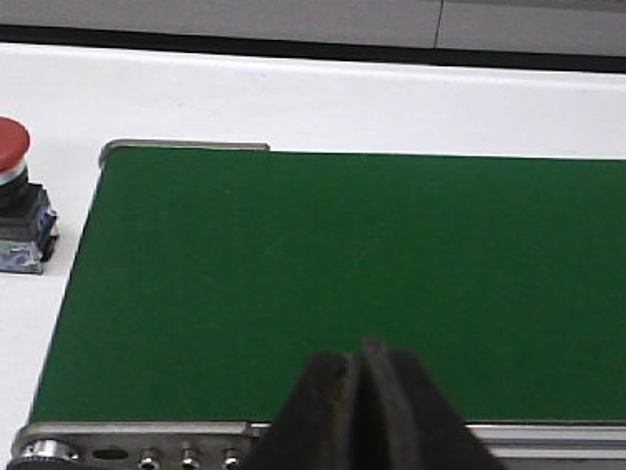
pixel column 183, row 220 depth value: 36.3 cm
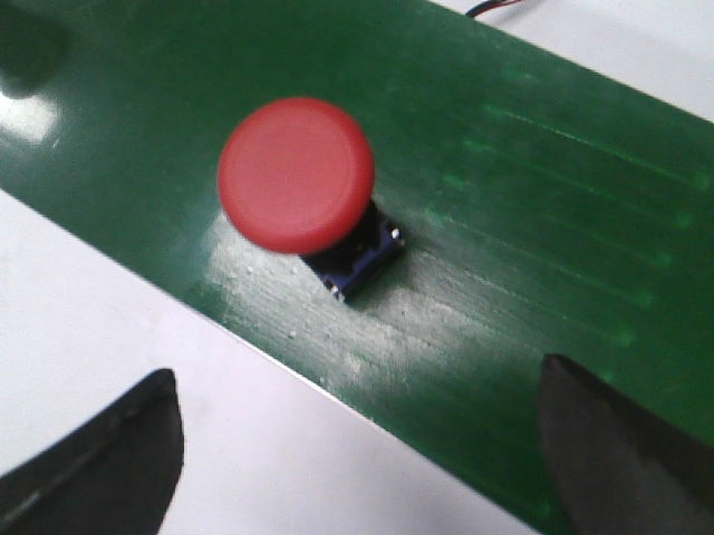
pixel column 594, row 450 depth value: 9.1 cm
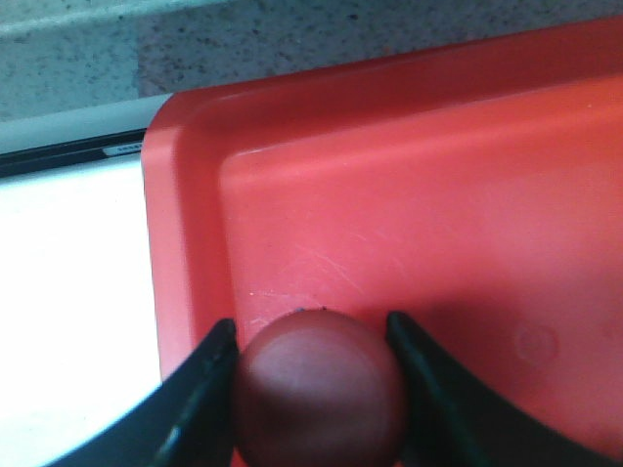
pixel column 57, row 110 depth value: 16.6 cm
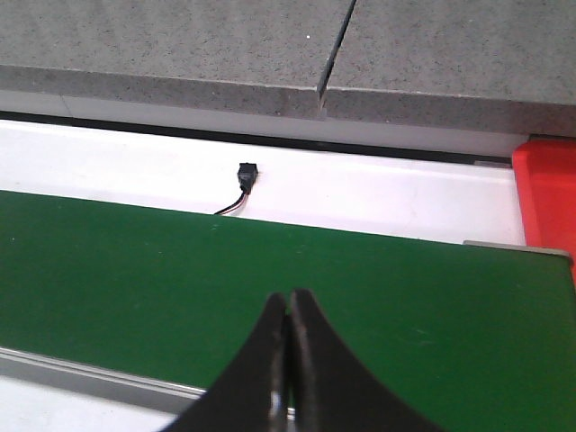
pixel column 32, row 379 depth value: 36.9 cm
